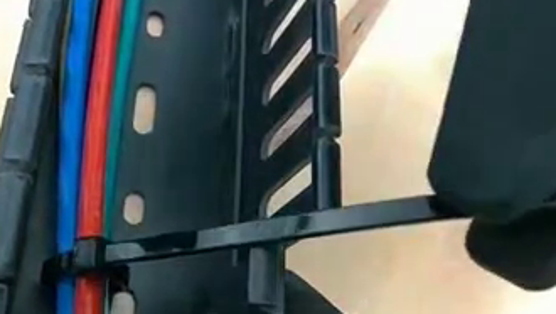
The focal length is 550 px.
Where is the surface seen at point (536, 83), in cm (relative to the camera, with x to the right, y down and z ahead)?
(2.8, -0.8, 6.3)

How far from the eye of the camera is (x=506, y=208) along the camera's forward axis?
0.064 m

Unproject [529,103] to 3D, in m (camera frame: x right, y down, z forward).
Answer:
(0.027, -0.006, 0.063)

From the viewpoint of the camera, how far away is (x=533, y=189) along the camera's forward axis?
0.063 meters

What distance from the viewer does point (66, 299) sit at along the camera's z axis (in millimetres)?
91

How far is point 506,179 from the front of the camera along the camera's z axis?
64mm

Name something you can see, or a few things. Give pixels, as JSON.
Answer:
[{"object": "thin black zip tie", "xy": [179, 245]}, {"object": "cables", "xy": [93, 93]}, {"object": "black slotted bar", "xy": [255, 78]}]

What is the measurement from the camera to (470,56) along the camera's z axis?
0.217ft

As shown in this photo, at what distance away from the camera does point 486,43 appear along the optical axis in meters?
0.066

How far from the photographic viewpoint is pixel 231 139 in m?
0.130

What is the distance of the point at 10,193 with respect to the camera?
8.6cm
